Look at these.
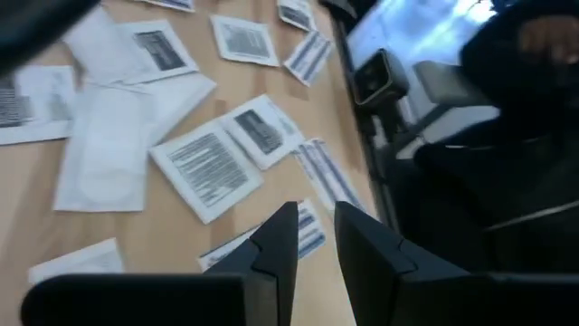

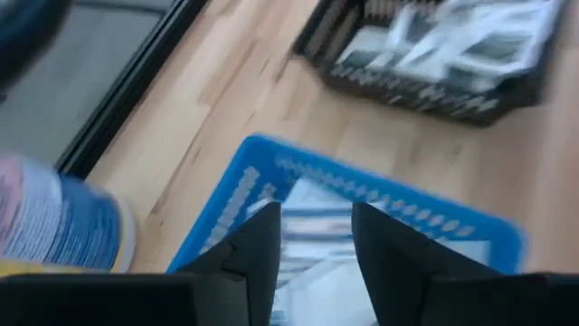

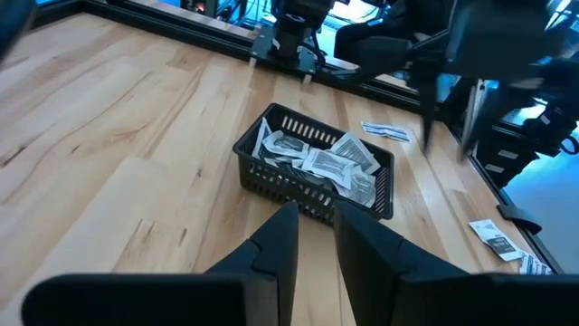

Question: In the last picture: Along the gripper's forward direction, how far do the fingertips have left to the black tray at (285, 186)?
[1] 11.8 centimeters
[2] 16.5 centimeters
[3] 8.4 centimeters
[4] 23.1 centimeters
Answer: 2

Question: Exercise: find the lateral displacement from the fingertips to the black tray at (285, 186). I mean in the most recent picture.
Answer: 1.6 centimeters left

